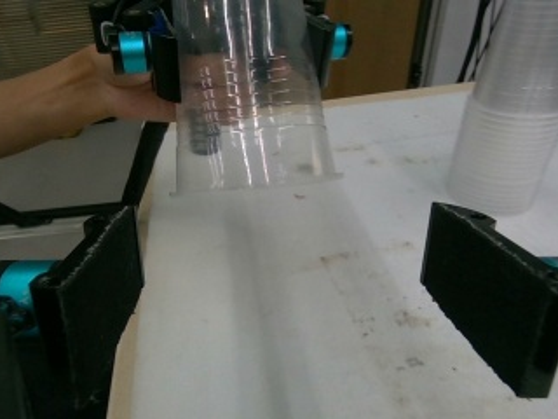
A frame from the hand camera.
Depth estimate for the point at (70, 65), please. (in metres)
0.28 metres
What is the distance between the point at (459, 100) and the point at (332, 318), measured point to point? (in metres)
0.45 metres
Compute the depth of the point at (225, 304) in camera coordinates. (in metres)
0.26 metres
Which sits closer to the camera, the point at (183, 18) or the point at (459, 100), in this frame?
the point at (183, 18)
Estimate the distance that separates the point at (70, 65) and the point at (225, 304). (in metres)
0.22 metres
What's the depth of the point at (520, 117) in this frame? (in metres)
0.30 metres
